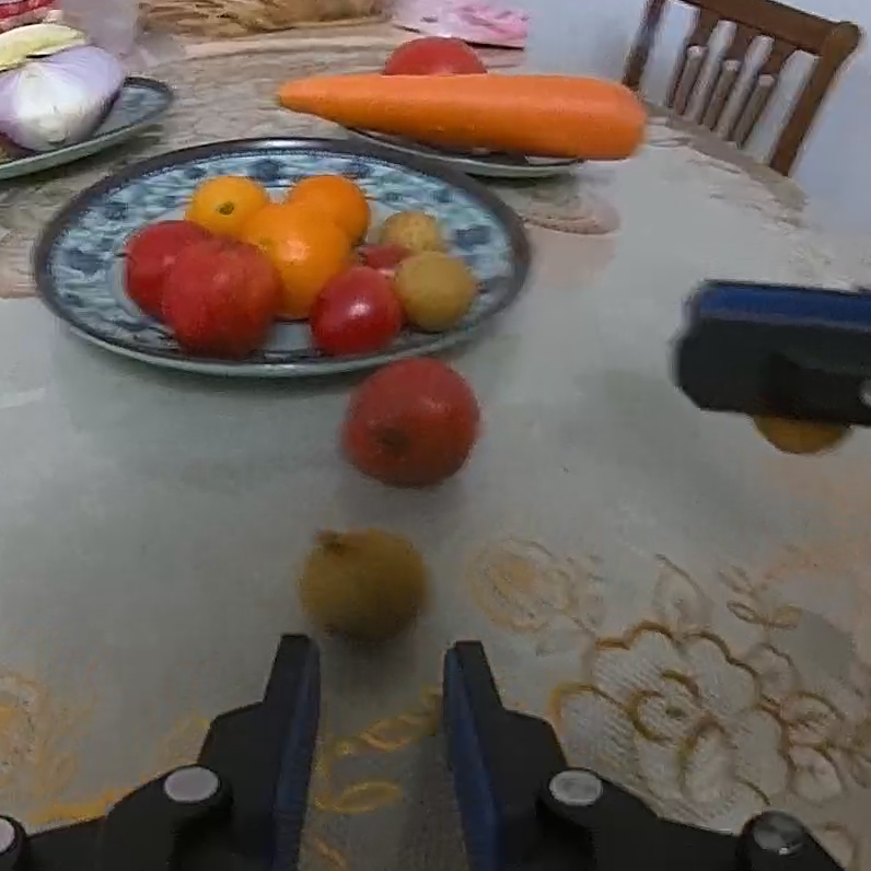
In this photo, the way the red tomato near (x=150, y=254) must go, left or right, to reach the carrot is right.
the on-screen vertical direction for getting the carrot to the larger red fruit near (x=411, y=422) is down
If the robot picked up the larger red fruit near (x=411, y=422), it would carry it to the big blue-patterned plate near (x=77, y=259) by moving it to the left in the frame.
